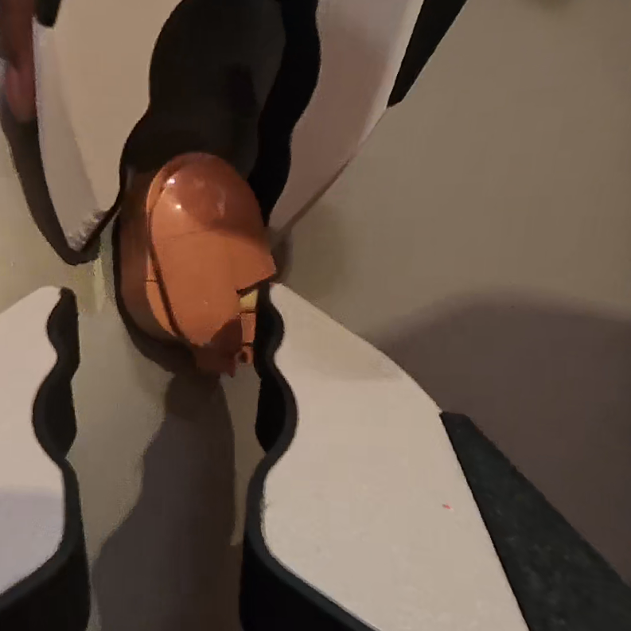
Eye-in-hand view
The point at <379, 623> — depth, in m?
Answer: 0.066
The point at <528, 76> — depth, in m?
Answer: 0.273
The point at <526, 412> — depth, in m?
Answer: 0.243
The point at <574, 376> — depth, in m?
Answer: 0.259
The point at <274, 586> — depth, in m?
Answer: 0.068
